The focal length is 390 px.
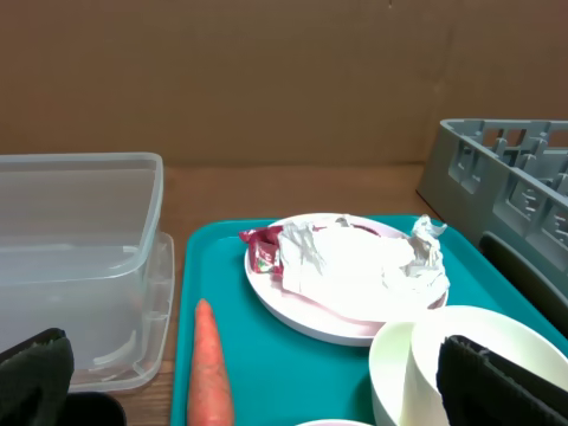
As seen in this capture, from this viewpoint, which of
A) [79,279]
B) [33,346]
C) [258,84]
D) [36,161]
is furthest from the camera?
[258,84]

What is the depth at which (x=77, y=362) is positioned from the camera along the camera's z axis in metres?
0.265

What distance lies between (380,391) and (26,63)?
58.2 cm

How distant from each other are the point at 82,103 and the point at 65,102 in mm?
24

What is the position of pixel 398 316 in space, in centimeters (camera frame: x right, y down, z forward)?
(9.3, 8.5, 32.1)

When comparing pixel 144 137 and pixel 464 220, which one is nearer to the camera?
pixel 464 220

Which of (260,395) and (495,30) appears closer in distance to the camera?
(260,395)

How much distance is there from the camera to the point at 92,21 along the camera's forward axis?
49.0cm

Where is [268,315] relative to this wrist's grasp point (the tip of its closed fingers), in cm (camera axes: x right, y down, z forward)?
(-0.7, 5.4, 23.6)

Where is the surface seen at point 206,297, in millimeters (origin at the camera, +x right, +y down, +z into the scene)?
(-71, 76, 344)

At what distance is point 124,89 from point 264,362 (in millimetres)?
437

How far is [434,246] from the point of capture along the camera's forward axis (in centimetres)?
36.0

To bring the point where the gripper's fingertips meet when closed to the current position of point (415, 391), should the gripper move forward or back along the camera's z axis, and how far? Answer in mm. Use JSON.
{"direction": "forward", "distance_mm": 98}

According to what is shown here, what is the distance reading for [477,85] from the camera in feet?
2.002

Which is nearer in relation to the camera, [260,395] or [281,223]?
[260,395]

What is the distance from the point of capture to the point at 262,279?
1.122 feet

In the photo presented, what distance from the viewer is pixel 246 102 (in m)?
0.569

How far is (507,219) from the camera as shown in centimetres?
40.1

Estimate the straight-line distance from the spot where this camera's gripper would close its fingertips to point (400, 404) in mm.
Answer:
162

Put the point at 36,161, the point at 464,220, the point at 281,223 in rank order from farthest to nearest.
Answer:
the point at 464,220 > the point at 281,223 > the point at 36,161

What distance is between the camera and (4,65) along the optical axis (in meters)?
0.498

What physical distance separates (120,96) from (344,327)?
44.9 cm

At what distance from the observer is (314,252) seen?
0.341m

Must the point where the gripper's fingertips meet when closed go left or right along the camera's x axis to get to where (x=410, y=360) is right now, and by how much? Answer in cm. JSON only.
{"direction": "right", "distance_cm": 7.1}

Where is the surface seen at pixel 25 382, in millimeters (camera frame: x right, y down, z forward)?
(-52, 34, 73)

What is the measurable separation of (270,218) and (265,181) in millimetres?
138

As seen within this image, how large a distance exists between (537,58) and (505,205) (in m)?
0.338
